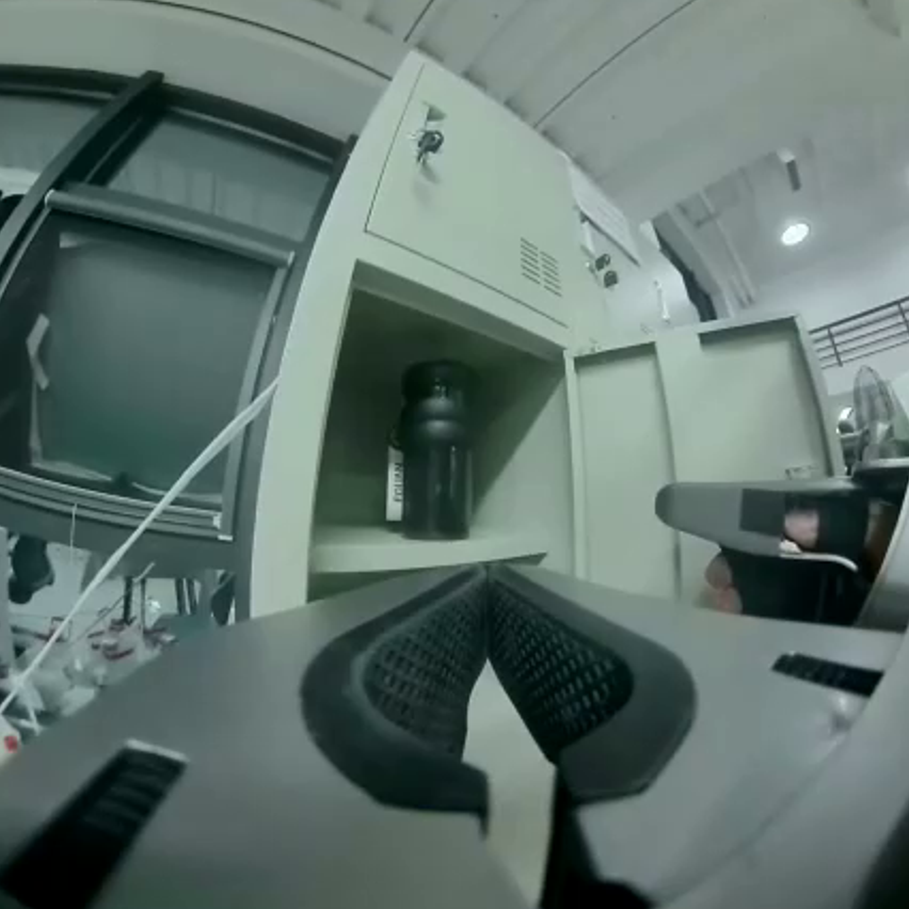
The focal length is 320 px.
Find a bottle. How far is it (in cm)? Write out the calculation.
Location: (432, 451)
Edges: (393, 448), (470, 451)
Size in pixels = √((470 − 393)² + (451 − 448)²) = 77 px
Real size ≈ 8.5 cm
Depth = focal length × real size ÷ size in pixels = 320 × 8.5 ÷ 77 = 35.3 cm
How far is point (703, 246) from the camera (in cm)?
440.5
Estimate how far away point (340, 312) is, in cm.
21.1
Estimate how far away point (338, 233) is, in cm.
22.2
